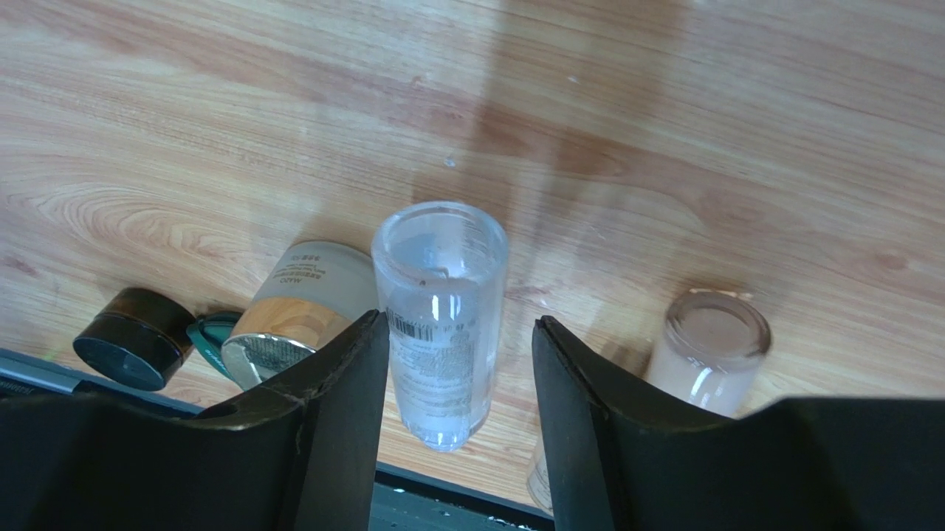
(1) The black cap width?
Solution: Somewhere near 44mm.
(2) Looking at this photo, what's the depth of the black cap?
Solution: 218mm, roughly.
